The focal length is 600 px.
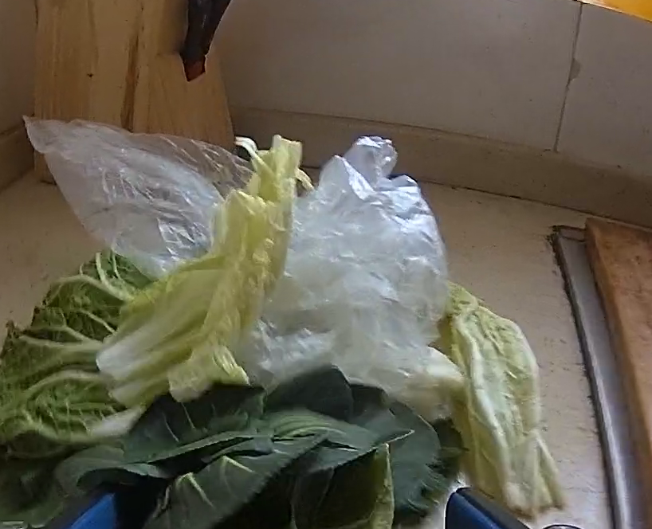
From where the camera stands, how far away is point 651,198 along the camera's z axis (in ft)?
1.408

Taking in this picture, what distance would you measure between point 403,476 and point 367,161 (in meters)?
0.115

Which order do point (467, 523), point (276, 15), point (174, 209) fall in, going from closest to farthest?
point (467, 523) < point (174, 209) < point (276, 15)

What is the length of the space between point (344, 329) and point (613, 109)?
32.8cm

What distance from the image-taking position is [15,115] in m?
0.451

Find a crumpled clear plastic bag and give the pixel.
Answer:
[353, 274]

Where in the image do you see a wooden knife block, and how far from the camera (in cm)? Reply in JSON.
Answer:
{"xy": [130, 35], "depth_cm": 34.9}

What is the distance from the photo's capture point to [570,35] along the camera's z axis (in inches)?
15.51

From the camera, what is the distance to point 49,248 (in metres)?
0.354

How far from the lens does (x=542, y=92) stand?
41.9 cm

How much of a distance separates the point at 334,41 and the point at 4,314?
0.302 m

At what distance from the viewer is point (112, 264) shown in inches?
10.38

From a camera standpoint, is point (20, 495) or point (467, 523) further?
point (20, 495)

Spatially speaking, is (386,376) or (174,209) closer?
(386,376)

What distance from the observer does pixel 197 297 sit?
0.689ft

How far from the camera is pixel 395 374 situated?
21.8 cm

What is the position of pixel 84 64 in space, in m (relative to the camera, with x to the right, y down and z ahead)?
(-0.161, -0.143, 0.370)

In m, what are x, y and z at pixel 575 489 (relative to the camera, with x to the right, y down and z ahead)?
(0.105, 0.089, 0.218)

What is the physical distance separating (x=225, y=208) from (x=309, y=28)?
0.282m
